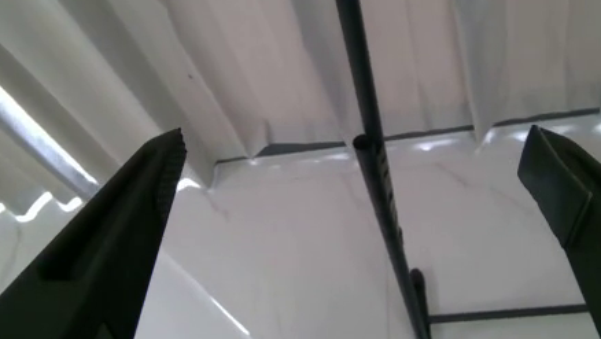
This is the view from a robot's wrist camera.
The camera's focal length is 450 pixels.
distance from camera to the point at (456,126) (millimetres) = 1387
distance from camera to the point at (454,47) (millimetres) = 1188
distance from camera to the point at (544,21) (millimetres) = 1131
